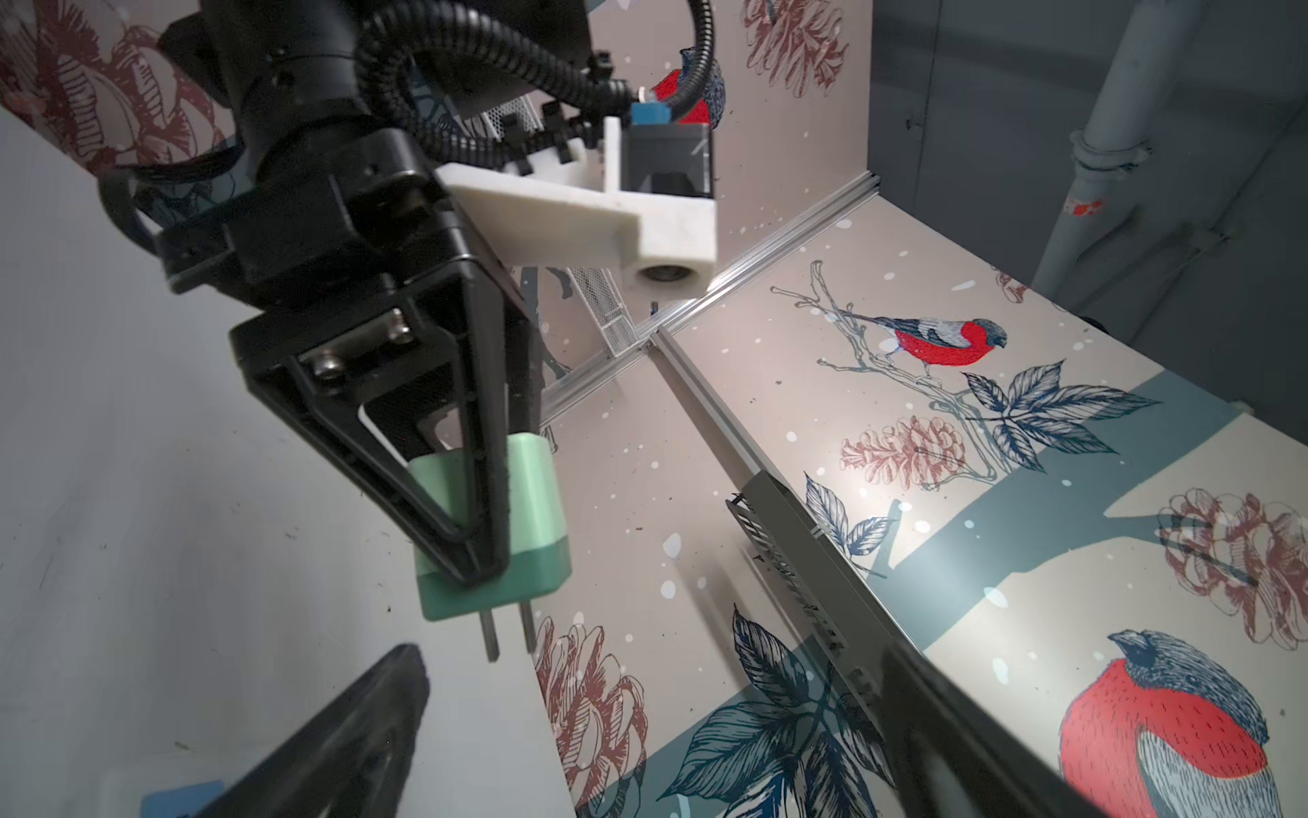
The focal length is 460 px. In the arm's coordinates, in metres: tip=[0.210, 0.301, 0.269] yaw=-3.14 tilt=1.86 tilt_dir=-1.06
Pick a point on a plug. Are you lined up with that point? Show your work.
Plug: pixel (537, 501)
Going straight down, the gripper lands: below the picture
Gap right in the picture: about -0.041 m
Gap up in the picture: about 0.040 m
Picture right, in the arm's axes = (cos(yaw), sin(yaw)) = (cos(-3.14), sin(-3.14)) = (-1.000, -0.002)
Picture up, in the arm's axes = (-sin(yaw), cos(yaw)) = (0.002, -1.000)
Move = gap right * picture right + gap up * picture up = -0.041 * (-1.000, -0.002) + 0.040 * (0.002, -1.000) = (0.041, -0.040) m
Goal = tip + move = (0.210, 0.301) + (0.041, -0.040) = (0.251, 0.261) m
Distance to move = sqrt(0.041^2 + (-0.040)^2) = 0.057 m
Lined up (within 0.02 m)? 0.057 >= 0.02, so no
